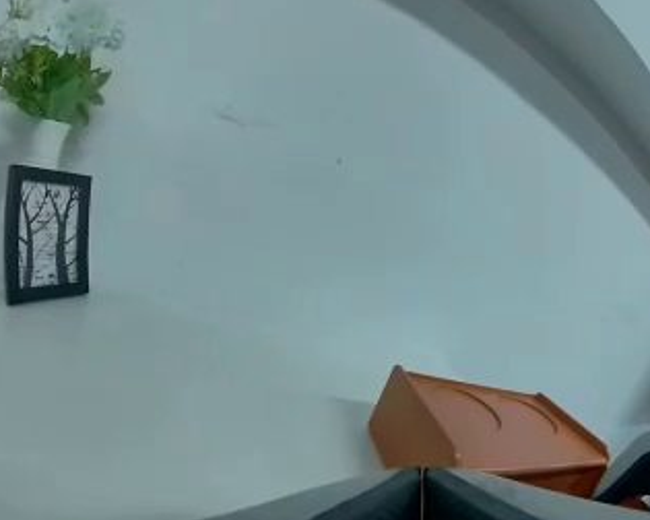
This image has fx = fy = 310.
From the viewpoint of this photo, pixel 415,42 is 0.581 m away.
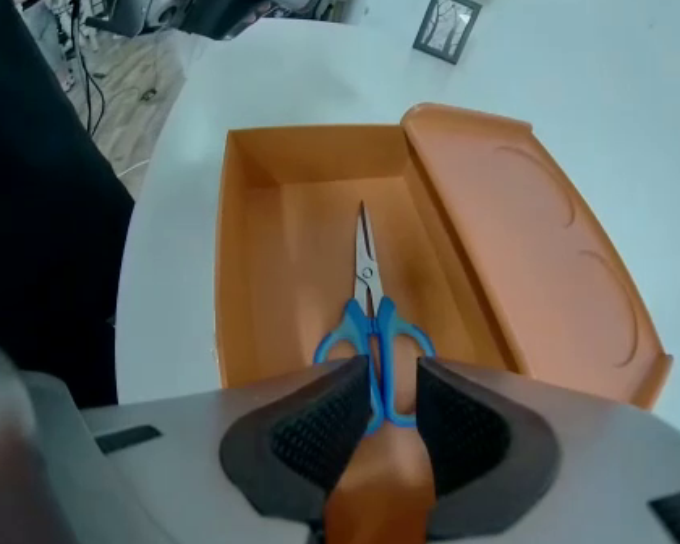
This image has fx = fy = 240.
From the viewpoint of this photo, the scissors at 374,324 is 0.179 m away.
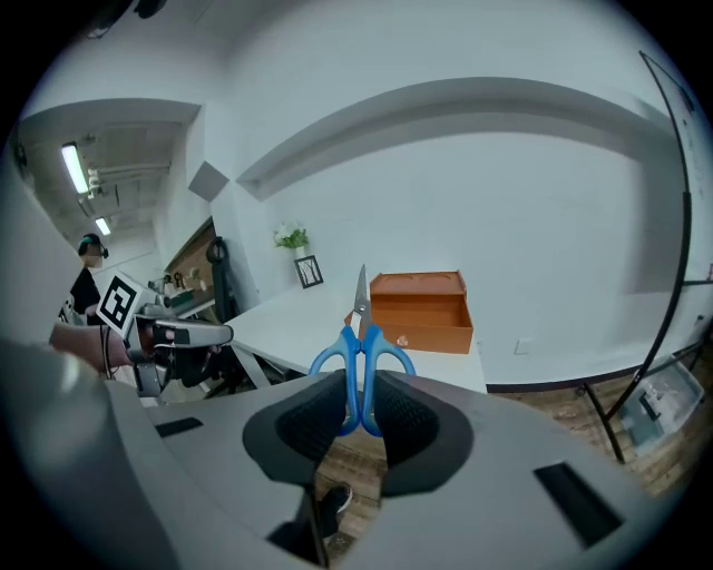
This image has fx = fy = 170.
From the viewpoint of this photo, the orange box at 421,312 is 0.450 m away.
